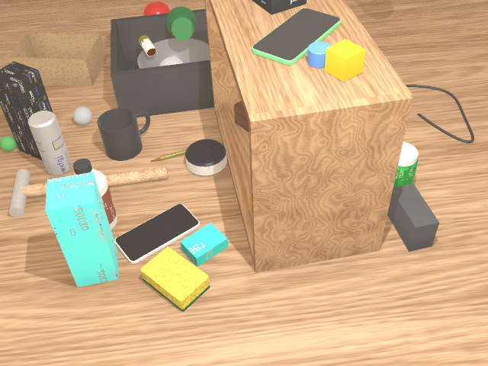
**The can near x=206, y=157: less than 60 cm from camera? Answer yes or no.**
No

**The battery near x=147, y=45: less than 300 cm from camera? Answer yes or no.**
Yes

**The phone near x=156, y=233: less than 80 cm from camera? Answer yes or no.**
No

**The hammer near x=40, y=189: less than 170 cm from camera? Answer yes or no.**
Yes

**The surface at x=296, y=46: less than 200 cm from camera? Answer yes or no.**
Yes

